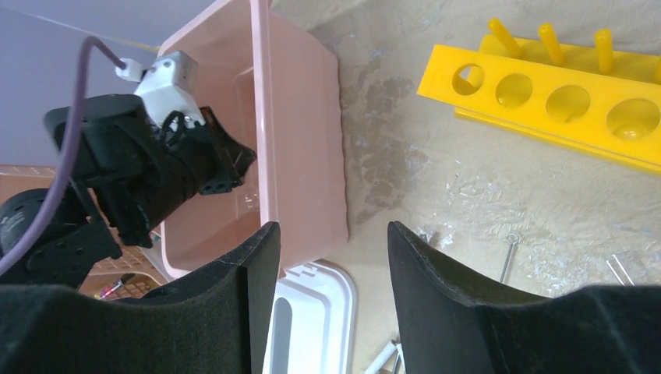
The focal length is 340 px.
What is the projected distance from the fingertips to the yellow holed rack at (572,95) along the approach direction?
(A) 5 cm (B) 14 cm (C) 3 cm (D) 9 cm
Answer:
(D)
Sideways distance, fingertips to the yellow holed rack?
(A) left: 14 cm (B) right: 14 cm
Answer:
(B)
